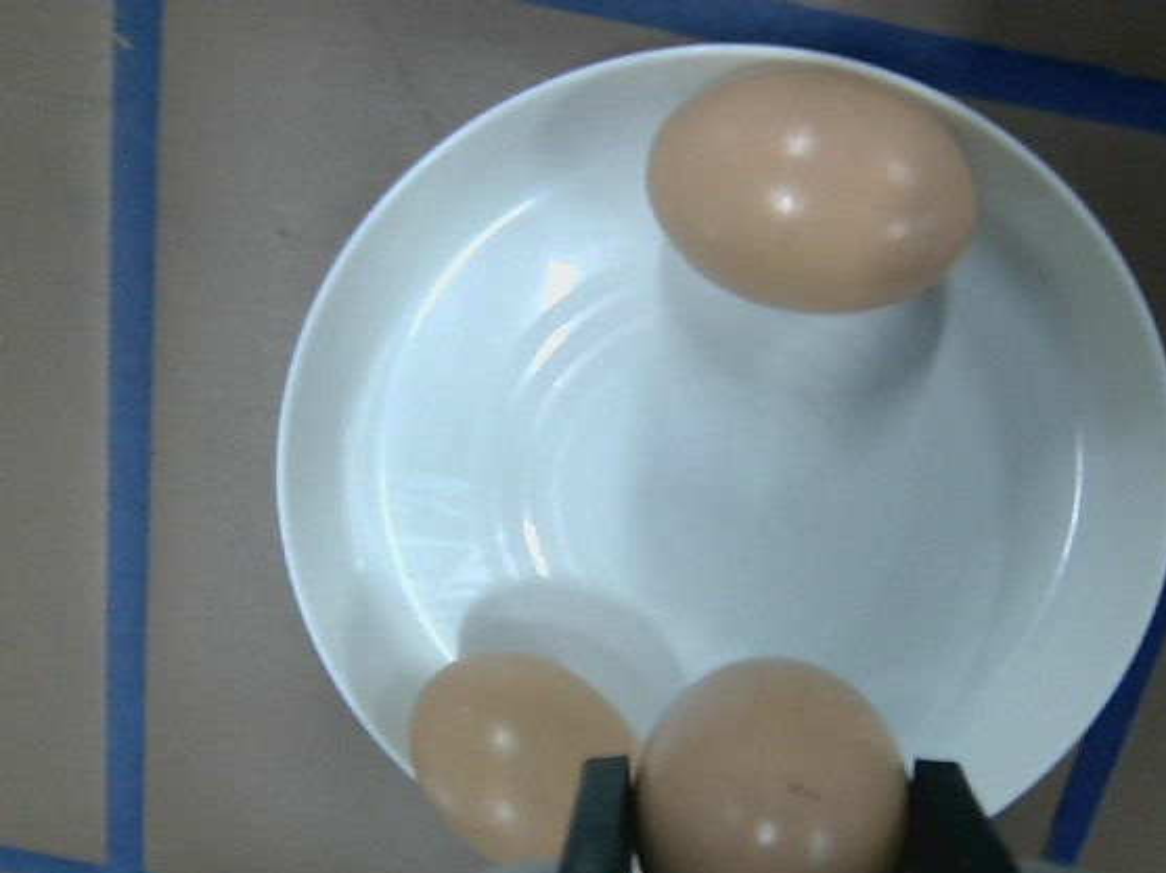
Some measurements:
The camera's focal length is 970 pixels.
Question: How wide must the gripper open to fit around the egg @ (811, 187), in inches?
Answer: 2.3 inches wide.

